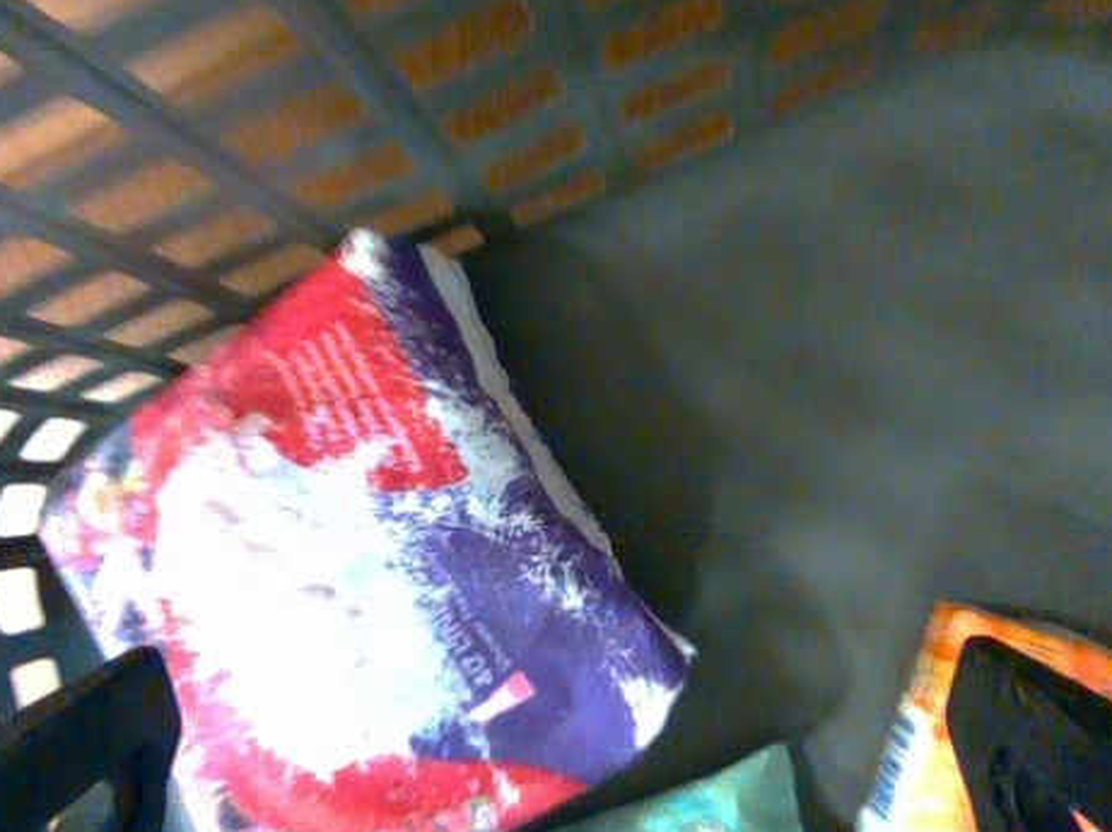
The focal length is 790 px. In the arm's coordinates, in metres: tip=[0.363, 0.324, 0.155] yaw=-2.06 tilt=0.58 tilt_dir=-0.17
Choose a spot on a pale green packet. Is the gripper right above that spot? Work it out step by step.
Pale green packet: pixel (736, 804)
Where the gripper would land: (636, 597)
Offset right in the image ≈ 0.022 m
Offset up in the image ≈ -0.055 m
Image right, in the arm's axes = (cos(yaw), sin(yaw)) = (cos(-2.06), sin(-2.06)) = (-0.470, -0.883)
Image up, in the arm's axes = (-sin(yaw), cos(yaw)) = (0.883, -0.470)
Move = offset right × image right + offset up × image up = 0.022 × (-0.470, -0.883) + (-0.055) × (0.883, -0.470) = (-0.059, 0.006) m
Target = tip + move = (0.363, 0.324) + (-0.059, 0.006) = (0.304, 0.330) m
Length of the move = √((-0.059)² + 0.006²) = 0.059 m
Lined up (within 0.02 m)? 0.059 ≥ 0.02, so no
